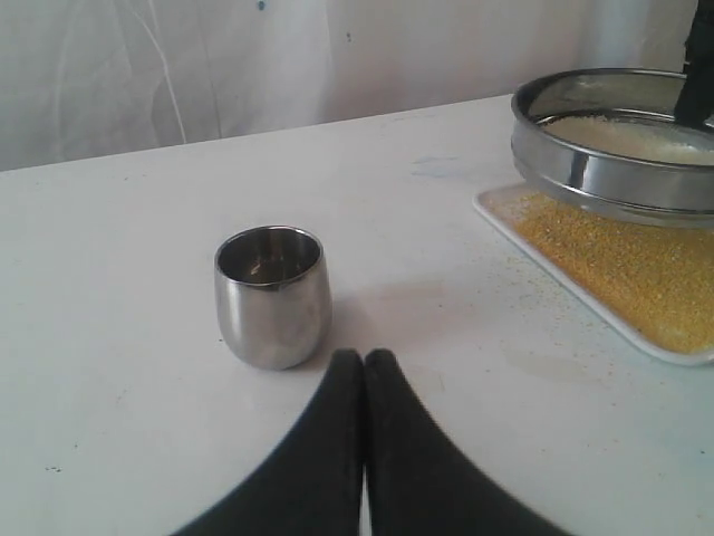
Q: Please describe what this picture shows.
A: The picture shows a shiny metal cup on a white table, with a round metal-rimmed sieve-like object above a shallow tray of orange-yellow grainy material at the right and dark gripper fingers in the foreground.
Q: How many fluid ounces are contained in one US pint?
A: One US pint contains 16 US fluid ounces.
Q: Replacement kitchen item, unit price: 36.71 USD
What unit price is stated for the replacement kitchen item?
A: The stated unit price is 36.71 USD.
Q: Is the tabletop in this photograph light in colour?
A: Yes, it is light.
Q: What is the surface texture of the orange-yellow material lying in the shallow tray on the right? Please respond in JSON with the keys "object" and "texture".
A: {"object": "orange-yellow material in the tray", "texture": "grainy"}
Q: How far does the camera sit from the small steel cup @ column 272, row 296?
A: 31.3 centimeters
